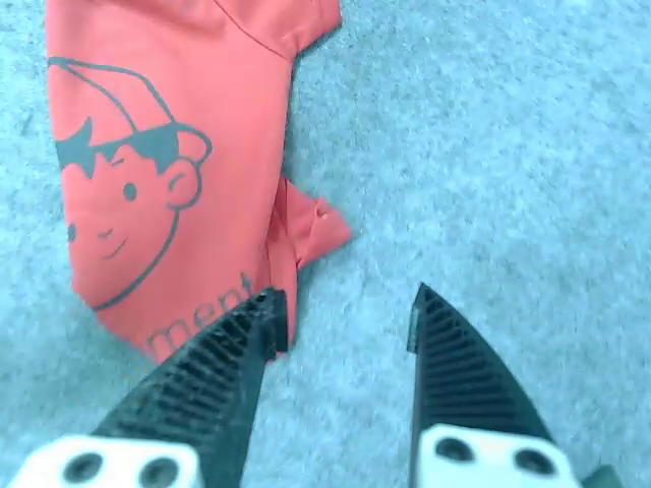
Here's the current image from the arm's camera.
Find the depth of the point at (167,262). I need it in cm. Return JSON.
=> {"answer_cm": 25.6}
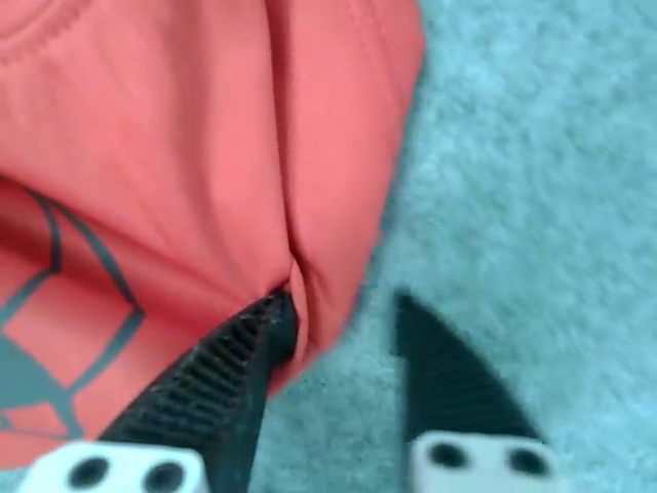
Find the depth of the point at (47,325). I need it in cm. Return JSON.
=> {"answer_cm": 11.5}
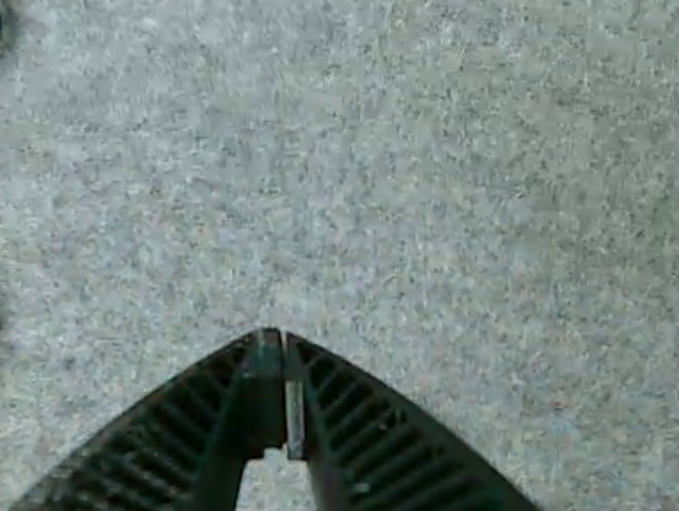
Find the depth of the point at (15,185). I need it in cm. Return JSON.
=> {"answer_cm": 26.5}
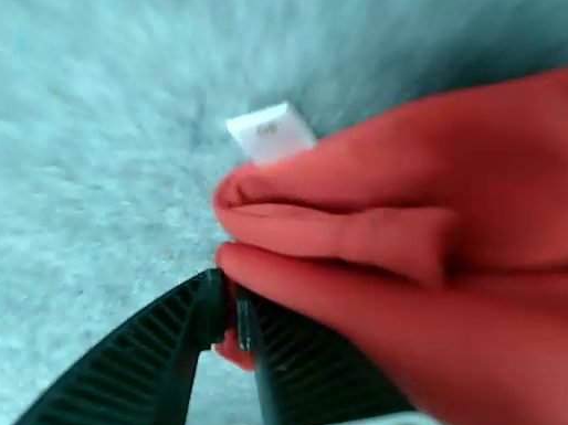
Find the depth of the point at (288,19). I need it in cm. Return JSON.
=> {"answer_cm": 10.2}
